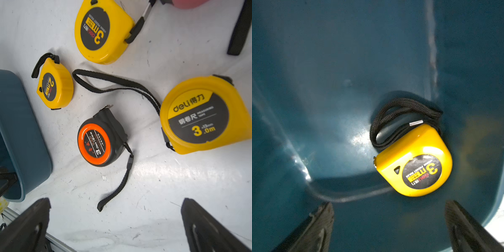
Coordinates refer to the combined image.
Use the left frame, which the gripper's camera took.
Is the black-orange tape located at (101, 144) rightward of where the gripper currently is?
no
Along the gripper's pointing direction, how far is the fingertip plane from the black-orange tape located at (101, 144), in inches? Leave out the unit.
2.7
